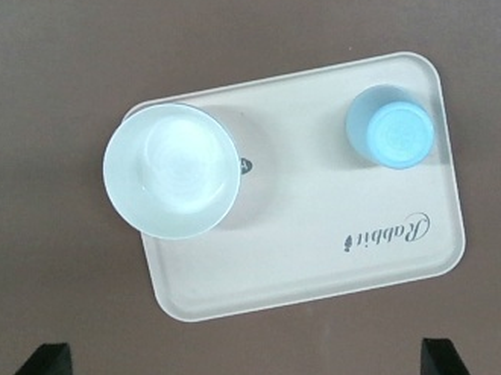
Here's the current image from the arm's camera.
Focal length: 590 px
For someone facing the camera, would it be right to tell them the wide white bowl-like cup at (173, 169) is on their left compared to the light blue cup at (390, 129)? No.
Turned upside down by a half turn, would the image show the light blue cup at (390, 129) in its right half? No.
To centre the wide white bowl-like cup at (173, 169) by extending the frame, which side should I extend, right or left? Left.
